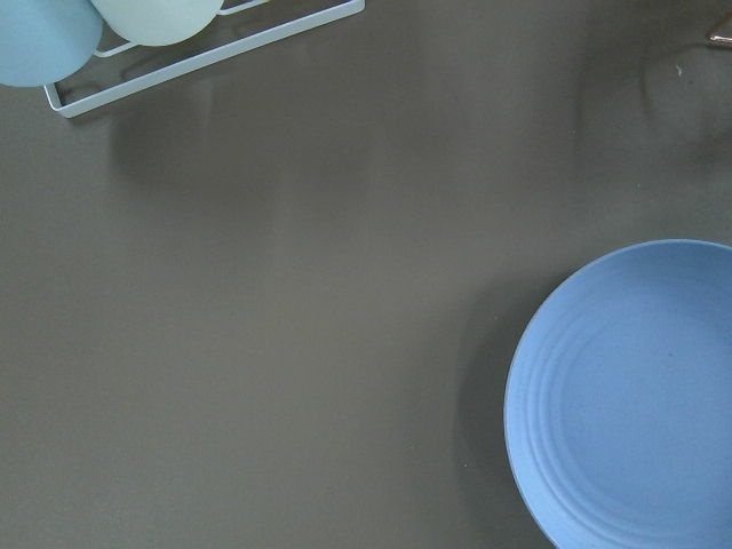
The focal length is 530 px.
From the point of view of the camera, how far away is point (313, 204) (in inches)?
14.49

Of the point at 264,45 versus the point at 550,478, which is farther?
the point at 264,45

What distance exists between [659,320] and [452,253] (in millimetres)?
147

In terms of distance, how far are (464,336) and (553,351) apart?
58 mm

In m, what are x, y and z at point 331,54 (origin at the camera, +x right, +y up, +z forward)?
(-0.025, 0.158, 0.375)

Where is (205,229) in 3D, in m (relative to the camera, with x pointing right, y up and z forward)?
(-0.111, 0.033, 0.367)

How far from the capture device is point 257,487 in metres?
0.355

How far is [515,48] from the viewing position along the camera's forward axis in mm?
374

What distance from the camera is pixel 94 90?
0.373 m

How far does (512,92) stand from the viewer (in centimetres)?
37.2

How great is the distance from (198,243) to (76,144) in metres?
0.112

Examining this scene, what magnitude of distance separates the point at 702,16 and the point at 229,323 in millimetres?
397

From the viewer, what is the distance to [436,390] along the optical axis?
14.16 inches

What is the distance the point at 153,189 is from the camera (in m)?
0.369

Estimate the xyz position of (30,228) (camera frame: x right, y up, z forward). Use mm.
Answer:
(-233, 34, 367)

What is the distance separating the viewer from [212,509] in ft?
1.161

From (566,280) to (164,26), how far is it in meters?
0.277

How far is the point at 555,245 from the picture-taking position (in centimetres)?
36.7

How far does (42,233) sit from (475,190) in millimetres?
300
